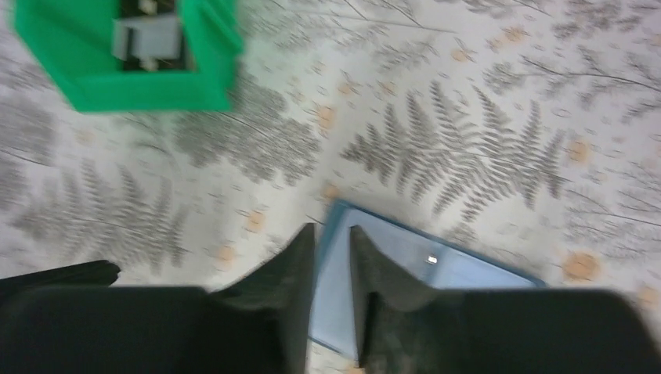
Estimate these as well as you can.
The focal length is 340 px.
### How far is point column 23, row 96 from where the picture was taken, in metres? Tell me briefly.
The camera is separated from point column 23, row 96 by 0.292 m.

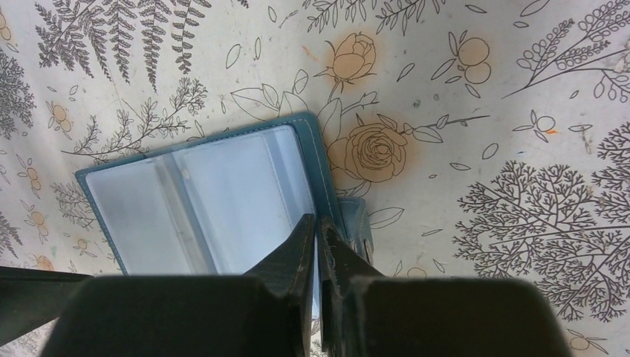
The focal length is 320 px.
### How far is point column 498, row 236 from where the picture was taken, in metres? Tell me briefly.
The camera is separated from point column 498, row 236 by 0.133 m.

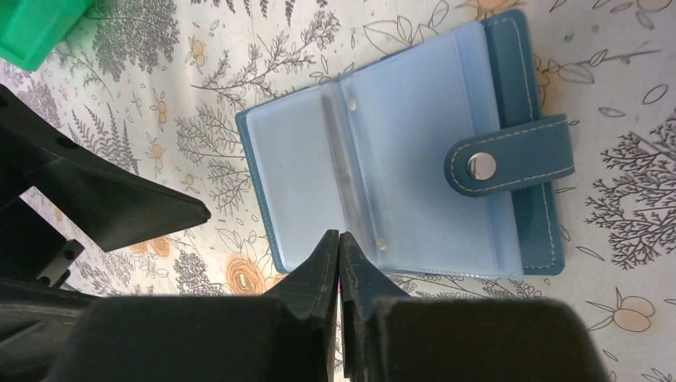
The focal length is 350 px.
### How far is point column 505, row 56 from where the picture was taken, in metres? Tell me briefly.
The camera is separated from point column 505, row 56 by 0.119 m.

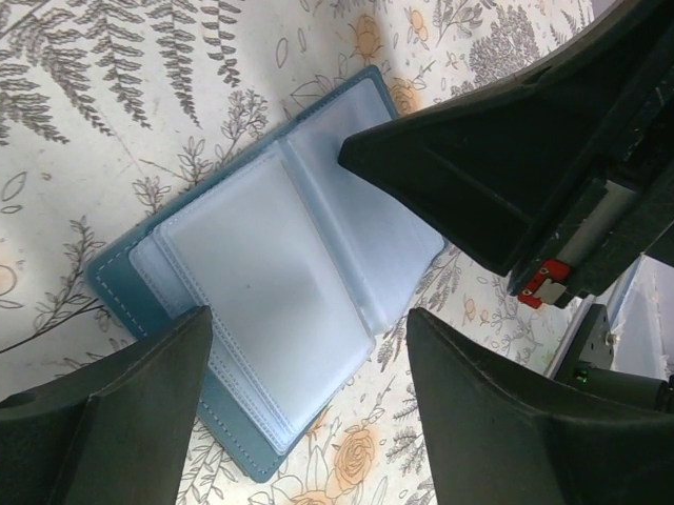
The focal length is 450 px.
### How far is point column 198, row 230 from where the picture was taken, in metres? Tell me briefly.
The camera is separated from point column 198, row 230 by 0.151 m.

